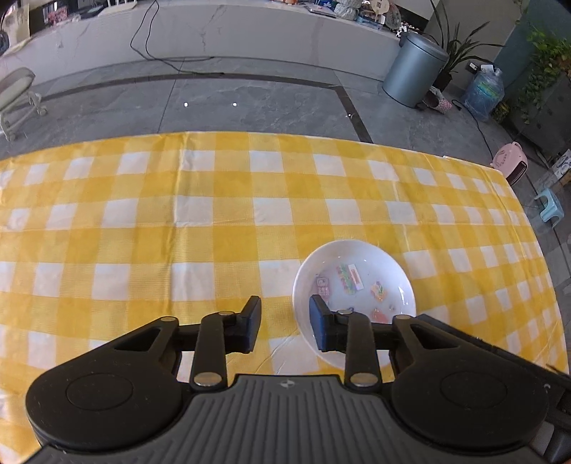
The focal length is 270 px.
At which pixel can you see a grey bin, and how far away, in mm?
[414,71], 1056 mm

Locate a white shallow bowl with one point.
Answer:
[357,264]

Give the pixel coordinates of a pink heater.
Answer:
[510, 164]

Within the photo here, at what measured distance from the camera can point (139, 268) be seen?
16.8 cm

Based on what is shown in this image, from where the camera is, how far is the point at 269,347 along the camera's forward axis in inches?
6.44

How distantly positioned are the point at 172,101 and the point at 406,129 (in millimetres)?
1031

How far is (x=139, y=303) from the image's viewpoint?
6.20 inches

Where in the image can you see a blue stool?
(550, 203)

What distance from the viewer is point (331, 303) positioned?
184 millimetres

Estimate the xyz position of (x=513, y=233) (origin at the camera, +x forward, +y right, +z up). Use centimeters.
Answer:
(29.0, 33.9, 0.7)

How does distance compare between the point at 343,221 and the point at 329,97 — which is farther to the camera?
the point at 329,97

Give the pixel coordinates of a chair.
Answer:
[18,93]

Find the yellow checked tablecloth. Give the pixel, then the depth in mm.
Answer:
(214, 214), 202 mm

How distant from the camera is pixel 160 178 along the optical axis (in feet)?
0.680

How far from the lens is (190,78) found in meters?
0.953

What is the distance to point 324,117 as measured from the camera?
97.2cm

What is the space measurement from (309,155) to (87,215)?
0.213m

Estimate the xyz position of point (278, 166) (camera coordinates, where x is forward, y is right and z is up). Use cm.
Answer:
(23.9, -0.7, 6.6)

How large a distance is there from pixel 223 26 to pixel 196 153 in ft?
3.887

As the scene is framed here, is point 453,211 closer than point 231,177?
No

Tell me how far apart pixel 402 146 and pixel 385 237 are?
37.74 inches

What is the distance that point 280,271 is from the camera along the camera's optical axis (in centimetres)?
19.1

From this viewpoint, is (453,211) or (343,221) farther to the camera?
(453,211)
